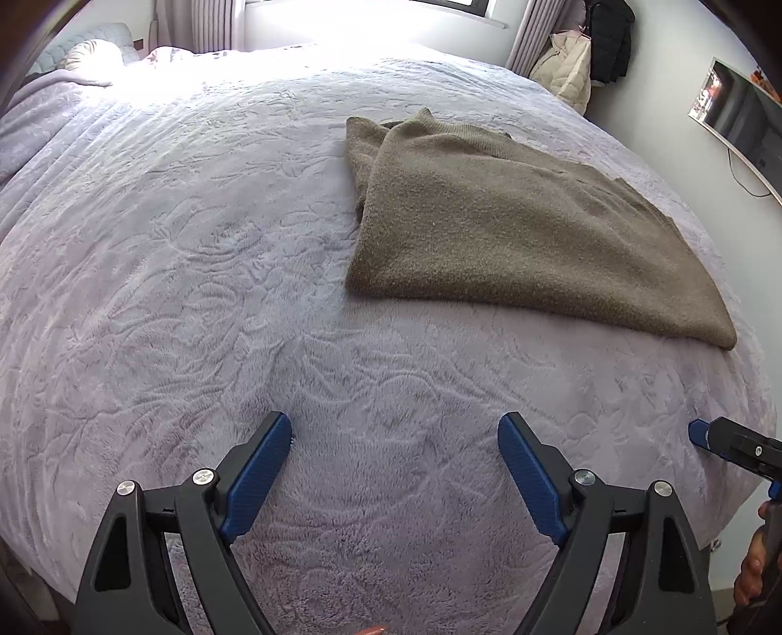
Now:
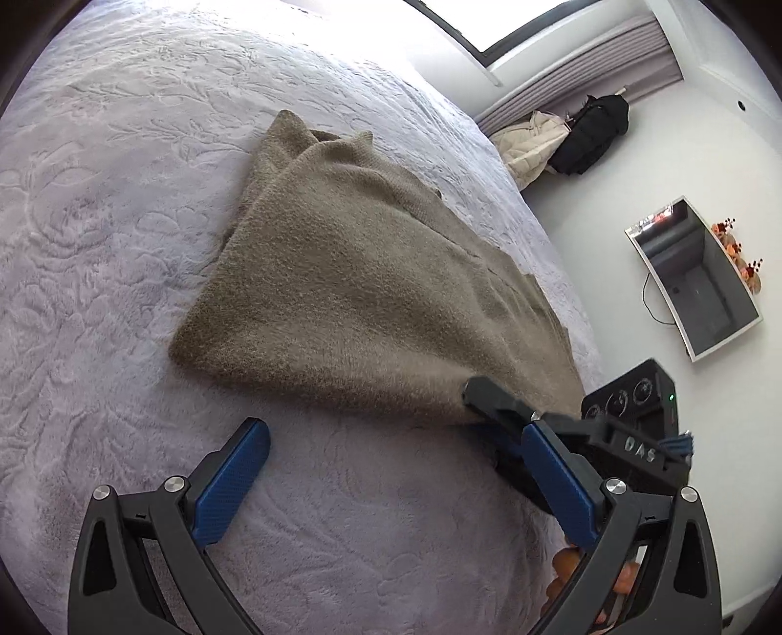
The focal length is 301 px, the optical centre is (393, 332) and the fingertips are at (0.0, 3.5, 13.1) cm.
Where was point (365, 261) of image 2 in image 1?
[472, 193]
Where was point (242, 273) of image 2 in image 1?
[384, 219]
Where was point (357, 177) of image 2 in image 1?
[436, 142]
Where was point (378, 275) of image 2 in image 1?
[486, 199]
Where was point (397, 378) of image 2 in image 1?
[524, 273]
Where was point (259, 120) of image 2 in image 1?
[333, 134]
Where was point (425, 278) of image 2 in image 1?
[524, 193]
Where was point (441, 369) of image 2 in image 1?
[563, 258]
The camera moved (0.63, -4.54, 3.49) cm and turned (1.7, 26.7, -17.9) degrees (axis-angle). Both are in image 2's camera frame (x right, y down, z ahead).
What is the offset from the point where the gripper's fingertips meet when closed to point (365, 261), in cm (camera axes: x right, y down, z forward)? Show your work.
In image 1: (472, 193)
Lens distortion: too large to triangulate
Depth ≈ 17.4 cm
Right of the camera = (x - centre x) × depth / focal length = (365 - 393) × 17.4 / 301 = -1.6 cm
Down from the camera = (y - centre y) × depth / focal length = (261 - 332) × 17.4 / 301 = -4.1 cm
Offset = (right, down, depth) - fingertips = (-1.6, -4.1, 17.4) - (0.0, 3.5, 13.1) = (-1.6, -7.6, 4.3) cm
Between the fingers? no
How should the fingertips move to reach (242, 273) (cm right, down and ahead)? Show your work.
In image 1: (384, 219)
Lens distortion: large, but it mostly cancels out here
Corrected for the turn = (384, 219) rotated by (-1.7, -26.7, 17.9) degrees = (274, 198)
Parallax in y = 198 - 273 = -75 px
Pixels from centre = 198 - 332 = -134 px
Depth = (focal length × move down - pixels from centre × move ahead) / parallax = (301 × (-4.54) - (-134) × 3.49) / (-75) = (-1366.54 - (-467.66)) / (-75) = -898.88 / (-75) = 12.0 cm
Right of the camera ≈ -6.7 cm
Down from the camera ≈ -2.6 cm
Offset = (right, down, depth) - fingertips = (-6.7, -2.6, 12.0) - (0.0, 3.5, 13.1) = (-6.7, -6.1, -1.1) cm
Between the fingers? no
